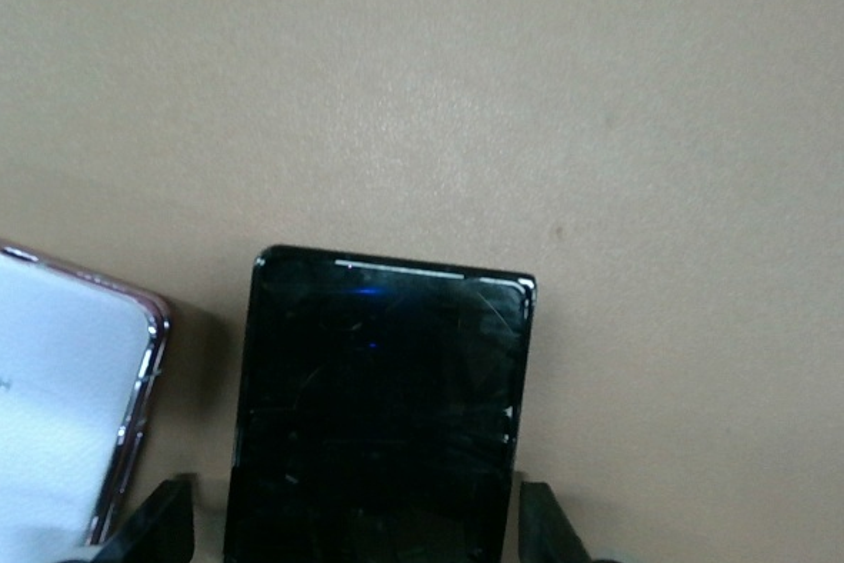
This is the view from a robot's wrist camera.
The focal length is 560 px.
Q: Horizontally, does moving the gripper right lead toward the white phone at pixel (46, 349)?
A: no
Q: To bring the white phone at pixel (46, 349) to the long slim black phone at pixel (384, 365), should the robot move it toward the left or the right side of the image?
A: right
Q: Avoiding the white phone at pixel (46, 349): gripper up or down in frame?
A: down
